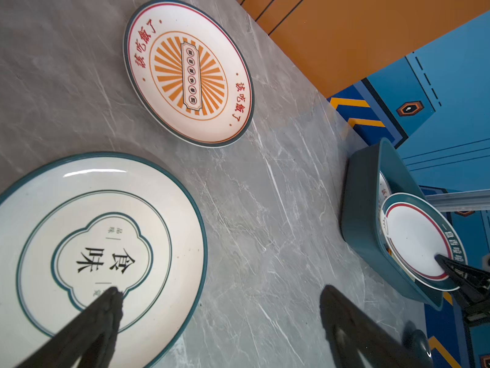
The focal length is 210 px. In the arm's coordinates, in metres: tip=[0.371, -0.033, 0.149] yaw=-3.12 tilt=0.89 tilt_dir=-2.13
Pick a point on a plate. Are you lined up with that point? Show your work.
Plate: at (185, 63)
Where the gripper would land, going straight down: (143, 266)
Offset right in the image: about 0.032 m
Offset up in the image: about 0.230 m
Image right, in the arm's axes = (cos(yaw), sin(yaw)) = (cos(-3.12), sin(-3.12)) = (-1.000, -0.022)
Image up, in the arm's axes = (-sin(yaw), cos(yaw)) = (0.022, -1.000)
Move = offset right * image right + offset up * image up = 0.032 * (-1.000, -0.022) + 0.230 * (0.022, -1.000) = (-0.027, -0.231) m
New position = tip + move = (0.371, -0.033) + (-0.027, -0.231) = (0.344, -0.264) m
Distance to move = sqrt((-0.027)^2 + (-0.231)^2) = 0.233 m
Lined up (within 0.02 m)? 0.233 >= 0.02, so no
